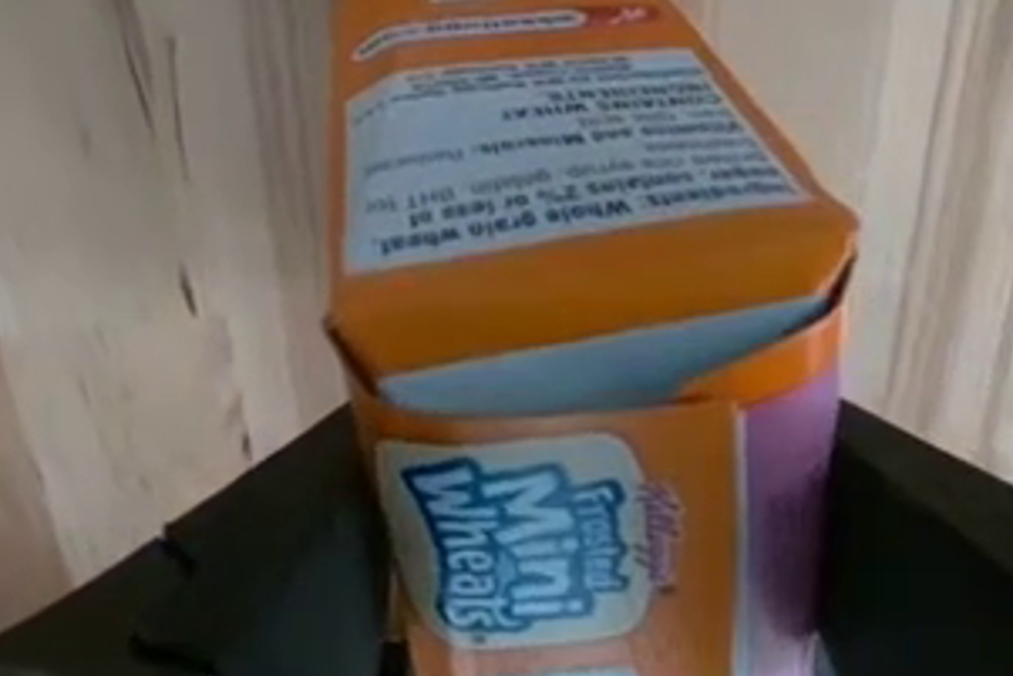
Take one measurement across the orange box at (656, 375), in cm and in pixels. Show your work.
True span ≈ 3.7 cm
Edges: (350, 370), (835, 379)
Apparent span = √((835 − 350)² + (379 − 370)²) = 485 px
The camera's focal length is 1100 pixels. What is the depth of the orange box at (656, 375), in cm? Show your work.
Depth = focal length × true span / apparent span = 1100 × 3.7 / 485 = 8.4 cm
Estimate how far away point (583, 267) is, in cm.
8.0
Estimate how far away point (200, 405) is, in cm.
22.6
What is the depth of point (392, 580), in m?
0.097
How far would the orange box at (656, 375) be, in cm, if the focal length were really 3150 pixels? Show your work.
Depth = focal length × true span / apparent span = 3150 × 3.7 / 485 = 24.0 cm
